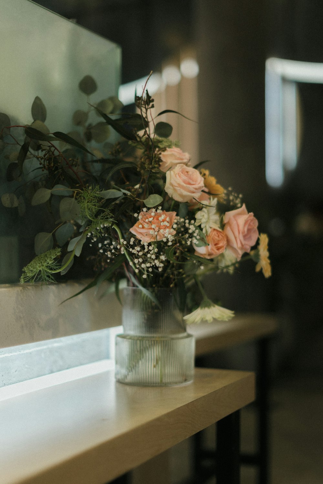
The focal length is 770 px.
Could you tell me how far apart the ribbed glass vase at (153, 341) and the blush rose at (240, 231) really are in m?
0.26 m.
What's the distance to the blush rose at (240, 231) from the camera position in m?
1.40 m.
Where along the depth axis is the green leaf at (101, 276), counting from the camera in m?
1.43 m.
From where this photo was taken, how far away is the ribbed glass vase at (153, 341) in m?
1.44 m.
